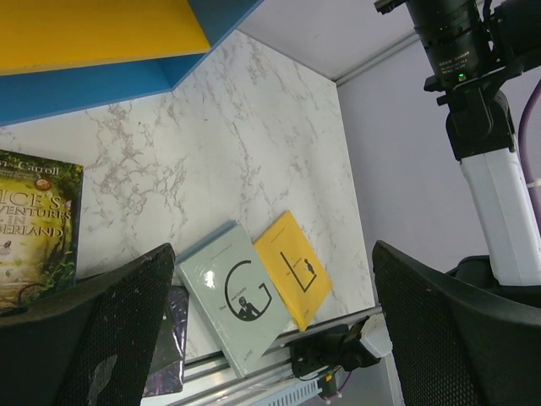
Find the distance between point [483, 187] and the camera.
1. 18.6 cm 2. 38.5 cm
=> 2
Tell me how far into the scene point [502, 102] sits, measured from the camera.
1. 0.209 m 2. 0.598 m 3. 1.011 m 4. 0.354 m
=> 4
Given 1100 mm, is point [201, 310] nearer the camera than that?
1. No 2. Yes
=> 2
